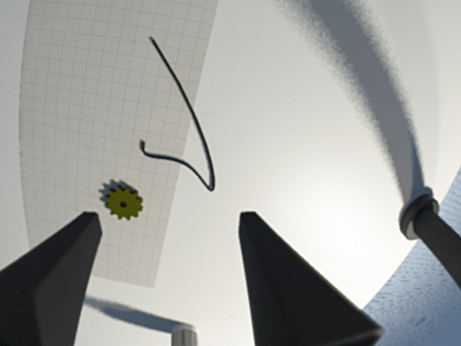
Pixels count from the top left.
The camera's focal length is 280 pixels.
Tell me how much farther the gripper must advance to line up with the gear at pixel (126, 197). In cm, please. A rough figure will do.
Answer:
It's 21 cm.
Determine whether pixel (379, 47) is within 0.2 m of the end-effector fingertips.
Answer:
Nope
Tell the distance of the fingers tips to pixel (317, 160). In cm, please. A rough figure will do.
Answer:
I estimate 29 cm.
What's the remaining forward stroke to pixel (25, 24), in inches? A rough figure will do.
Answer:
About 8 in along the axis.
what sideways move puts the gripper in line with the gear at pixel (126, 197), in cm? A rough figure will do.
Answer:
From here, 7 cm left.
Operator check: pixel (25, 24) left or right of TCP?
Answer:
Left, I think.
